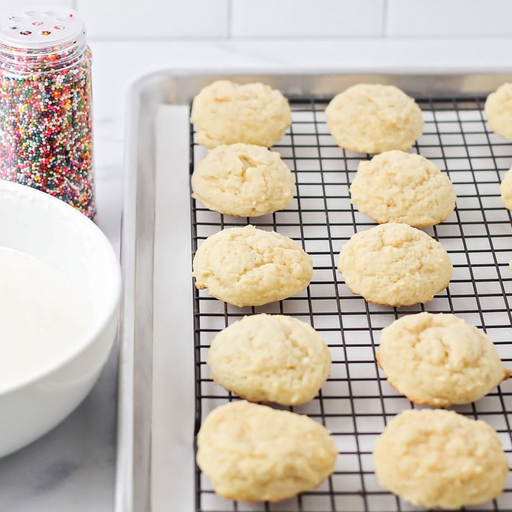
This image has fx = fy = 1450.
From the lens, the baked cookie on rack at (263, 452) is about 24.1 inches away.
From the viewpoint of this photo, the jar of sprinkles at (43, 104) is 28.4 inches away.
Tip to tip, the baked cookie on rack at (263, 452) measures about 2.3 inches.
In this image, the depth of the plastic lid with holes at (38, 27) is roughly 28.3 inches.
The real-world distance between the plastic lid with holes at (38, 27) and the jar of sprinkles at (43, 104) is approximately 1.5 inches.
